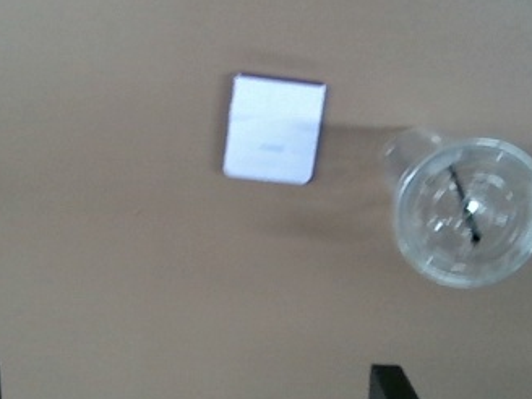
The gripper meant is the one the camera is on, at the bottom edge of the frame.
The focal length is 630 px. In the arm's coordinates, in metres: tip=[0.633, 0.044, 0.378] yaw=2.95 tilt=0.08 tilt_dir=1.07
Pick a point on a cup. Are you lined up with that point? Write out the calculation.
Cup: at (472, 197)
Going straight down, the gripper lands at: (226, 137)
Gap right in the picture ≈ 0.161 m
Gap up in the picture ≈ -0.019 m
Picture right, in the arm's axes = (cos(yaw), sin(yaw)) = (cos(2.95), sin(2.95)) = (-0.982, 0.190)
Picture up, in the arm's axes = (-sin(yaw), cos(yaw)) = (-0.190, -0.982)
Move = gap right * picture right + gap up * picture up = 0.161 * (-0.982, 0.190) + (-0.019) * (-0.190, -0.982) = (-0.154, 0.049) m
New position = tip + move = (0.633, 0.044) + (-0.154, 0.049) = (0.479, 0.093) m
Distance to move = sqrt((-0.154)^2 + 0.049^2) = 0.162 m
Lined up (within 0.02 m)? 0.162 >= 0.02, so no
